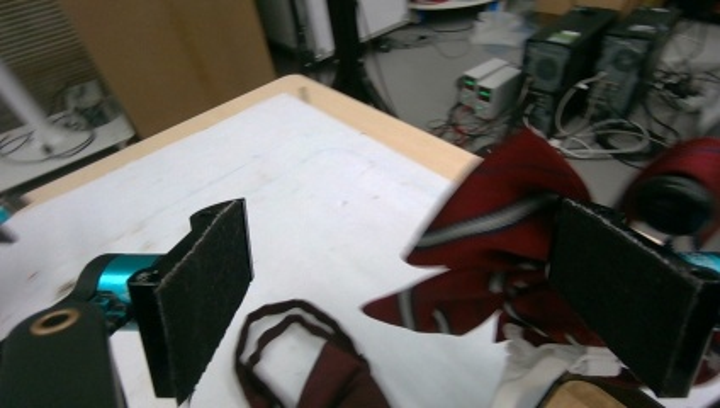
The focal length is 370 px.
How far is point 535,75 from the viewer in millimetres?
1353

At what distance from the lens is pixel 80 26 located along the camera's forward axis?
142.7cm

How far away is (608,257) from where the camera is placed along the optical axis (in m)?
0.076

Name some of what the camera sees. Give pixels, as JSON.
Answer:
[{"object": "dark red bow tie", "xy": [323, 374]}]

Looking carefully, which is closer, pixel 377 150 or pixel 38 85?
pixel 377 150

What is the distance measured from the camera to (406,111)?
5.775 ft

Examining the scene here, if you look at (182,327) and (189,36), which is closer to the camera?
(182,327)

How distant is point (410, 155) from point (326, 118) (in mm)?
131

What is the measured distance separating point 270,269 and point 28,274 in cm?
25.0

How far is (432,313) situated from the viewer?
0.558 ft

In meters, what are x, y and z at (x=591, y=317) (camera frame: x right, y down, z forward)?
(0.052, 0.026, 0.082)

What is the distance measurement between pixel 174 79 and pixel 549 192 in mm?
1928

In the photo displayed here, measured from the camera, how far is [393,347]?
9.97 inches

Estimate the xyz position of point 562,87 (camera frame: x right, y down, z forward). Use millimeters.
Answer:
(734, -418, 1328)

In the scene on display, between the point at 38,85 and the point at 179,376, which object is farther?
the point at 38,85

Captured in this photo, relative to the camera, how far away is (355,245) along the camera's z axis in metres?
0.326

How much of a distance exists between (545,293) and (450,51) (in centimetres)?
228.5

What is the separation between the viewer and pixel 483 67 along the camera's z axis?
1.632m
